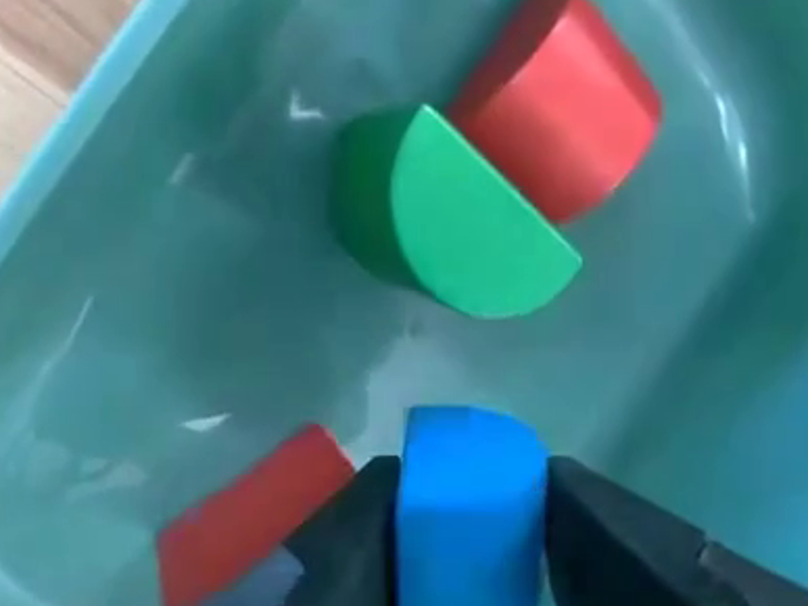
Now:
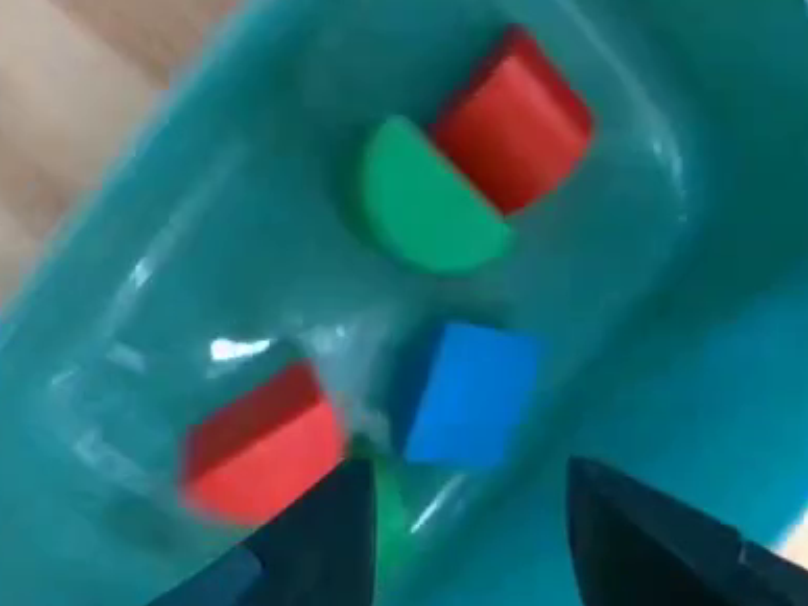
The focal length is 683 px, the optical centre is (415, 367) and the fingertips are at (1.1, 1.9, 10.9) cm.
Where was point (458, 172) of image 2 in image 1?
[497, 178]
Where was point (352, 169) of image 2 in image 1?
[347, 181]
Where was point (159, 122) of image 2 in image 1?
[69, 146]
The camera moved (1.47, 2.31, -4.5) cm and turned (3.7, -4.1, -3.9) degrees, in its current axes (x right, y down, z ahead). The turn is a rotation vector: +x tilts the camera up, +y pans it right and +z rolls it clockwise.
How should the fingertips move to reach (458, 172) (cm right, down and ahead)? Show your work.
In image 1: (497, 178)
Lens distortion: small
Without the rotation = (497, 178) rotated by (-3.7, 4.1, 3.9) degrees = (557, 230)
Disparity in x = 557 - 458 = 99 px
Pixels from centre = 557 - 415 = 142 px
Depth = (focal length × move right - pixels from centre × move ahead) / disparity = (683 × 1.47 - 142 × (-4.5)) / 99 = (1004.01 - (-639)) / 99 = 1643.01 / 99 = 16.6 cm
Right of the camera = (x - centre x) × depth / focal length = (458 - 415) × 16.6 / 683 = 1.0 cm
Down from the camera = (y - centre y) × depth / focal length = (172 - 367) × 16.6 / 683 = -4.7 cm
Offset = (right, down, depth) - fingertips = (1.0, -4.7, 16.6) - (1.1, 1.9, 10.9) = (-0.1, -6.6, 5.7) cm
Between the fingers? no
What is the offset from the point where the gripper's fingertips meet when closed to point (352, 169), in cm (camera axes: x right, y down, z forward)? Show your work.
In image 1: (347, 181)
Lens distortion: small
Without the rotation = (347, 181) rotated by (-3.7, 4.1, 3.9) degrees = (408, 226)
Disparity in y = 226 - 169 = 57 px
Pixels from centre = 226 - 367 = -141 px
Depth = (focal length × move down - pixels from centre × move ahead) / disparity = (683 × 2.31 - (-141) × (-4.5)) / 57 = (1577.73 - 634.5) / 57 = 943.23 / 57 = 16.5 cm
Right of the camera = (x - centre x) × depth / focal length = (352 - 415) × 16.5 / 683 = -1.5 cm
Down from the camera = (y - centre y) × depth / focal length = (169 - 367) × 16.5 / 683 = -4.8 cm
Offset = (right, down, depth) - fingertips = (-1.5, -4.8, 16.5) - (1.1, 1.9, 10.9) = (-2.6, -6.7, 5.6) cm
Between the fingers? no
